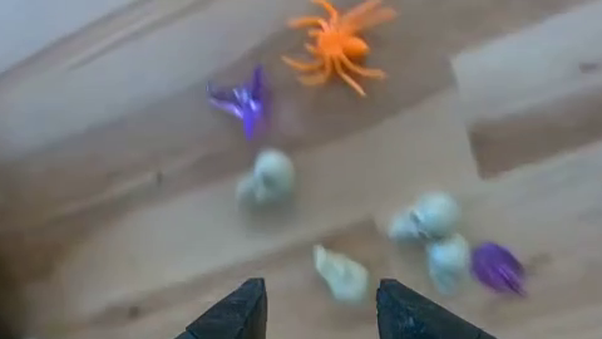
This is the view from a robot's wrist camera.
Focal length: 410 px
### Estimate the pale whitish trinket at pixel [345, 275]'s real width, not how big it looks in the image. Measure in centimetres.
1.5 cm

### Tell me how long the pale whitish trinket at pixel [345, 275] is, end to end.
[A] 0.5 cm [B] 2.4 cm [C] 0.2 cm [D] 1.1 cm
B

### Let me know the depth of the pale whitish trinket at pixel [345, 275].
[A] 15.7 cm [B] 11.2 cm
A

